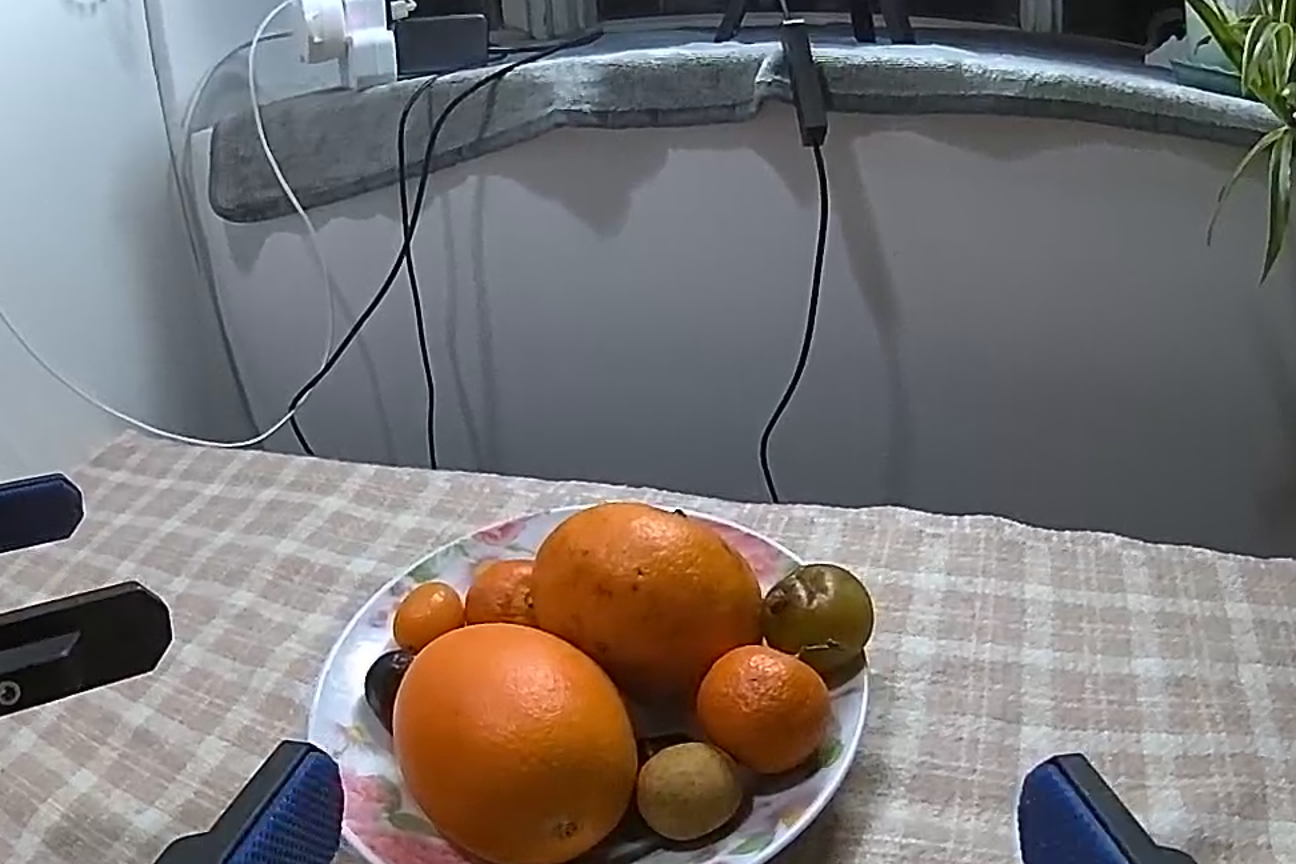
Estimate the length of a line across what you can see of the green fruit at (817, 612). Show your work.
Actual size: about 3.3 cm
Opposite edges: (774, 587), (867, 642)
Apparent size = sqrt((867 - 774)^2 + (642 - 587)^2) = 108 px
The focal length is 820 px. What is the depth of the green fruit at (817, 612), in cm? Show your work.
Distance from the camera = focal length * actual size / apparent size = 820 * 3.3 / 108 = 25.1 cm
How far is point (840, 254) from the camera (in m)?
0.445
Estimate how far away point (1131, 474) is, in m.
0.462
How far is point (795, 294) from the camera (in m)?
0.466
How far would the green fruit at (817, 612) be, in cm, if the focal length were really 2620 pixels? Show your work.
Distance from the camera = focal length * actual size / apparent size = 2620 * 3.3 / 108 = 80.1 cm
